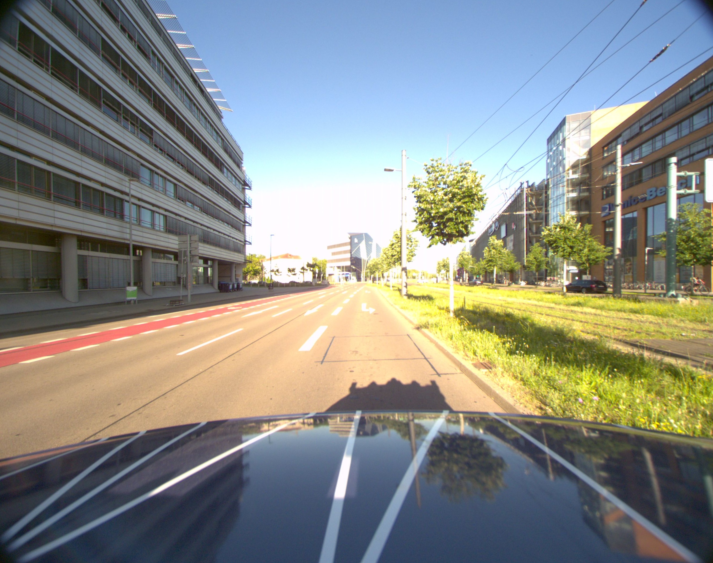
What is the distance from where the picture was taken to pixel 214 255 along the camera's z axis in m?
30.9

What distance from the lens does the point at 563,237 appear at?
1925cm

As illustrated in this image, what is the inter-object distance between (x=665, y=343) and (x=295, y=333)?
403 inches

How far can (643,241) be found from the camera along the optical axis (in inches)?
1289

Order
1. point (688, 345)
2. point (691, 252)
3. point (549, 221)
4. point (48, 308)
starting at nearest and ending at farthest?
1. point (688, 345)
2. point (48, 308)
3. point (691, 252)
4. point (549, 221)

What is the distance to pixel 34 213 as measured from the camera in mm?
12615

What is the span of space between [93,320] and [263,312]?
758cm

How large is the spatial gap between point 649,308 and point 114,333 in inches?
923

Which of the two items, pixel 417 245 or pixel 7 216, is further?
pixel 417 245

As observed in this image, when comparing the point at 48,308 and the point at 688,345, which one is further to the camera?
the point at 48,308

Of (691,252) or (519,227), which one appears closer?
(691,252)

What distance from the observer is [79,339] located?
857 centimetres

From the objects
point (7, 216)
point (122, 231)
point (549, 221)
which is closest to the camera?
point (7, 216)

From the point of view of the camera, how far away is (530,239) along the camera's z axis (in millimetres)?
61351

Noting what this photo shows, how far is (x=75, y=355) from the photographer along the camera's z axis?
6.68 m

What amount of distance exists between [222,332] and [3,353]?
5228 millimetres

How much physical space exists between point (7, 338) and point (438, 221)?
50.3 ft

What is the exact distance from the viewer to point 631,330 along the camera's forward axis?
854 centimetres

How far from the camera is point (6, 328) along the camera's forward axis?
402 inches

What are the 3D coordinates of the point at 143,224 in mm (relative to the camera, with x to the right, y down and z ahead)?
(-16853, -4538, 20666)

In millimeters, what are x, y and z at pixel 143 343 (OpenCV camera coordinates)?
(-6303, 1837, 7692)

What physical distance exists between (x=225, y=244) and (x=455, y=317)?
33.2 meters

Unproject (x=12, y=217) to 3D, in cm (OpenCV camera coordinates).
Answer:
(-1548, -288, 1178)
